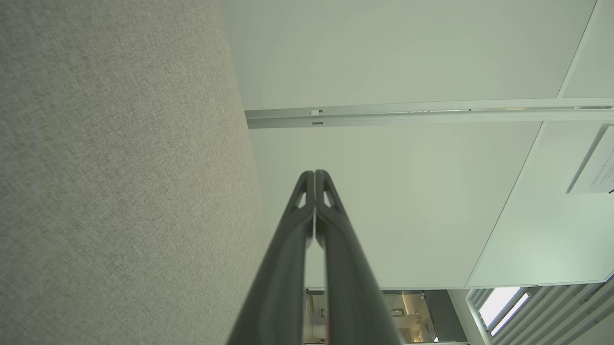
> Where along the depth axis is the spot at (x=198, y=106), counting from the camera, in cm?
25.6 cm
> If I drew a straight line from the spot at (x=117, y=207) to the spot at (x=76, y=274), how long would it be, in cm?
4.6 cm
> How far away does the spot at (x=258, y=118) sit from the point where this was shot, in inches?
30.3 in
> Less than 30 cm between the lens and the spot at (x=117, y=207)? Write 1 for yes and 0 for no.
1
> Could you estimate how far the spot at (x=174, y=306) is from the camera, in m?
0.212 m
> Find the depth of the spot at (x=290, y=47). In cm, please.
65.0 cm
